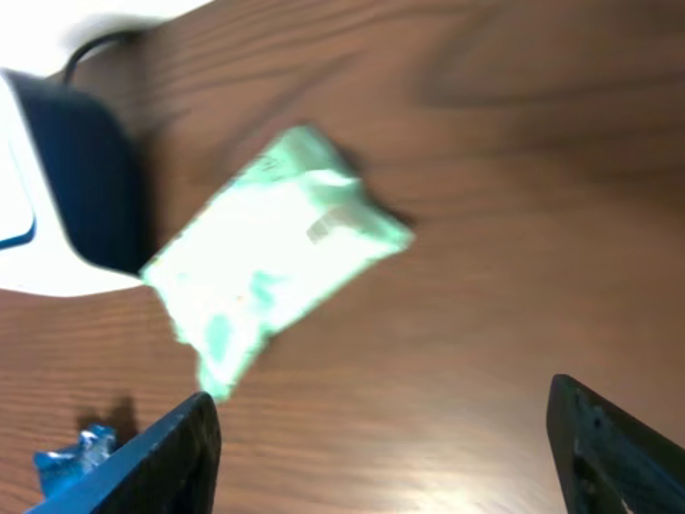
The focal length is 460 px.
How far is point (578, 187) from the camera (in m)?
0.19
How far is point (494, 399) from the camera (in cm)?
19.8
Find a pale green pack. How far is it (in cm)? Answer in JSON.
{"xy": [290, 233], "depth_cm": 21.3}
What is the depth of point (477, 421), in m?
0.20
